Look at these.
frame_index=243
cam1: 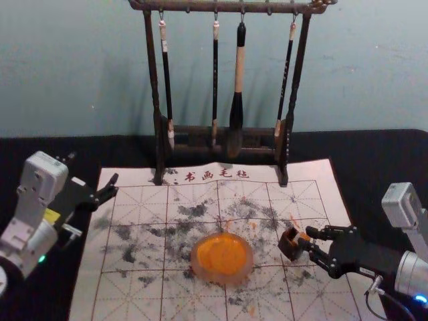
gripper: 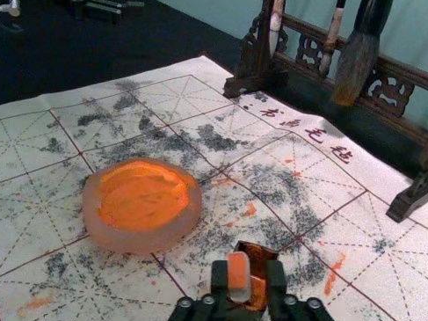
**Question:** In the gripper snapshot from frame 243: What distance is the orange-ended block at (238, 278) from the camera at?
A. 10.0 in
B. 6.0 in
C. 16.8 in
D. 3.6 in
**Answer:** B

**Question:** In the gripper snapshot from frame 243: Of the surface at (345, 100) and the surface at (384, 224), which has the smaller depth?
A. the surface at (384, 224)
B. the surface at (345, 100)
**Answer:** A

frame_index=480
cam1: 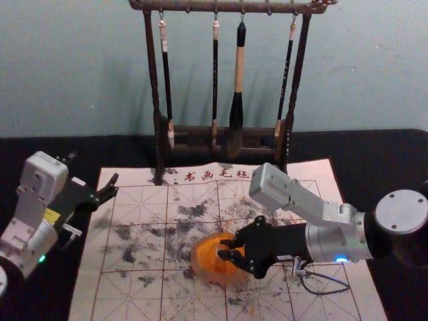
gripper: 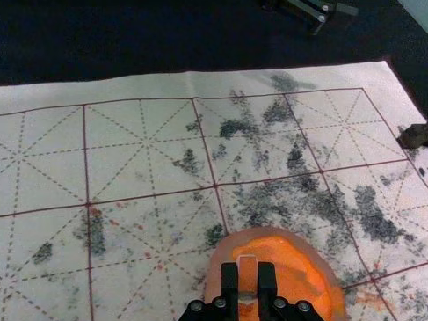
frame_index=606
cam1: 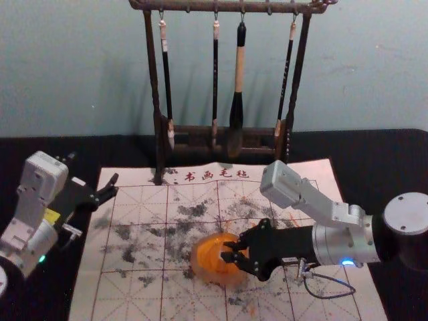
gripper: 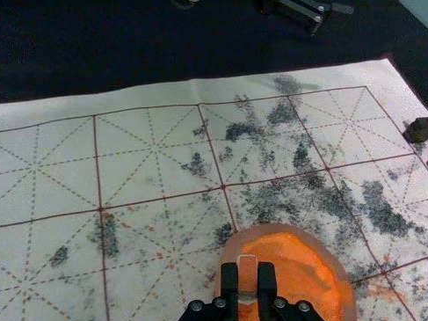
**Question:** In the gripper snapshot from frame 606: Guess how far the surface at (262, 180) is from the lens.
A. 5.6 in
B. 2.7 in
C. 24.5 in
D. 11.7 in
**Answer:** D

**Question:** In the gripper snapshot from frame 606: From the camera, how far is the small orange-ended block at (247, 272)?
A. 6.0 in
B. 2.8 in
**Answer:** A

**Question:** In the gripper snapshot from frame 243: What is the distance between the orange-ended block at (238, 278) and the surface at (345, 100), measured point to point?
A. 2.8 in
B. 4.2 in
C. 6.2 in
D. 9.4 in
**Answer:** D

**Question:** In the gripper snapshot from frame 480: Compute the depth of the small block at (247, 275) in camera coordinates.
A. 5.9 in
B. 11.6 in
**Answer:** A

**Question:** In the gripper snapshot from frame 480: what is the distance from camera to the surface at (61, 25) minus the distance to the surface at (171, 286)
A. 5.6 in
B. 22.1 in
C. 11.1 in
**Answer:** A

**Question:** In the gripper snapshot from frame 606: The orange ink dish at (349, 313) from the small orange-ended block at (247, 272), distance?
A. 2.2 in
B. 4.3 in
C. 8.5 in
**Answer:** B

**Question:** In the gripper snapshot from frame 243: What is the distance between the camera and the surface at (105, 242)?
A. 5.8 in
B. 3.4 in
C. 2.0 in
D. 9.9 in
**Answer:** D

